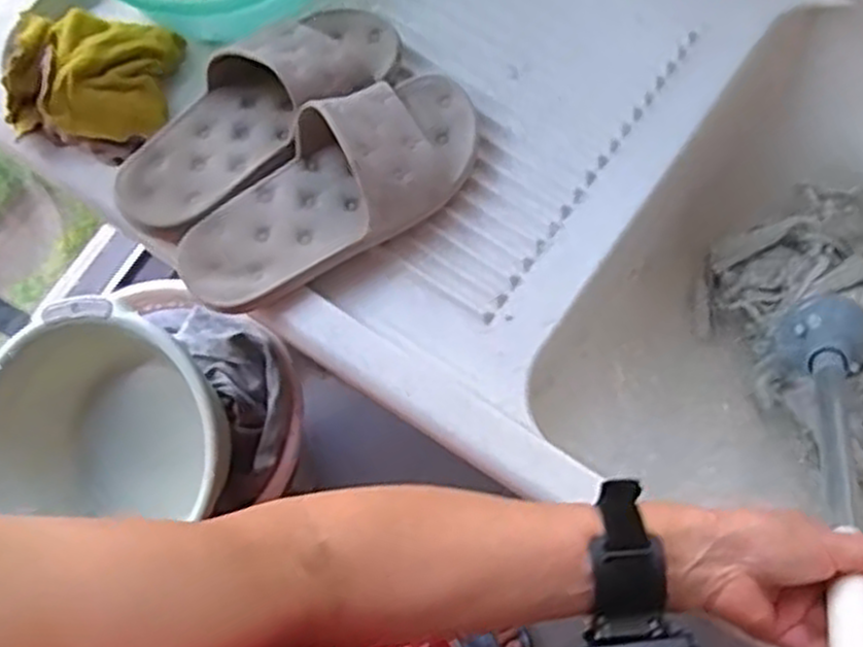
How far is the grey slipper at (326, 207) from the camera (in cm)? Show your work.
Edges: (177, 264), (474, 109)
Actual span across the line of sight ~ 25.9 cm
Span in the image = sqrt((474 - 177)**2 + (264 - 109)**2) = 335 px
Focal length ~ 800 px
Depth = focal length * actual span / span in the image = 800 * 25.9 / 335 = 61.9 cm
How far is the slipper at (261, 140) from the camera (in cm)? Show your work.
Edges: (127, 221), (376, 14)
Actual span across the line of sight ~ 26.0 cm
Span in the image = sqrt((376 - 127)**2 + (221 - 14)**2) = 324 px
Depth = focal length * actual span / span in the image = 800 * 26.0 / 324 = 64.2 cm
